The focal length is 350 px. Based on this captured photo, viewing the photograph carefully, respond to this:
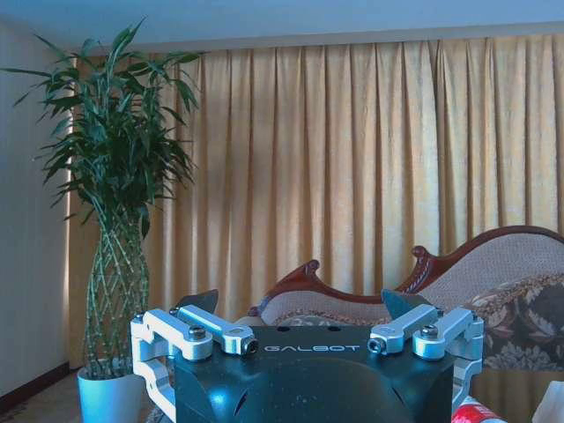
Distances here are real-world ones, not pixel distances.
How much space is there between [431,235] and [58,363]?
2.725 metres

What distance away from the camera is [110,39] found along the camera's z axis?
2.206 metres

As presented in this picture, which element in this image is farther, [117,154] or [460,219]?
[460,219]

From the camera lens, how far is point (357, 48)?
2.404 metres

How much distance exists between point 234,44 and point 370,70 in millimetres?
958

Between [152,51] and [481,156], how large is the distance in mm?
2396

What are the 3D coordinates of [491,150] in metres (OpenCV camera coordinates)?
(1.400, -0.445, 2.319)

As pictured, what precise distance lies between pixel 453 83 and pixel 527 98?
0.497m

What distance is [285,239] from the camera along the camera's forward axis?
2419 millimetres

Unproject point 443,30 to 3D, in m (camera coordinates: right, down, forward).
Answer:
(1.032, -1.198, 2.215)

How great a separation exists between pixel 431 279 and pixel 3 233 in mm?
2444

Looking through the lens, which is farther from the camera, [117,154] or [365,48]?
[365,48]

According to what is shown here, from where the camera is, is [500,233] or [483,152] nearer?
[500,233]

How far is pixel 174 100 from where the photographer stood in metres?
2.511

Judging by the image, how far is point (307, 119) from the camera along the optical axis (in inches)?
95.57

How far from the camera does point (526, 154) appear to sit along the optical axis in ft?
7.560

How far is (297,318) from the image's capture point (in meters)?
1.592

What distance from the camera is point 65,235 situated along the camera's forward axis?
2501 millimetres

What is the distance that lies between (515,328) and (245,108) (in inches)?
80.11

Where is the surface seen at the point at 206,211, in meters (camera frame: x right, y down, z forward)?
(-0.547, -0.031, 2.475)

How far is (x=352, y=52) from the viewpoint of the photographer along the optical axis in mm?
2407
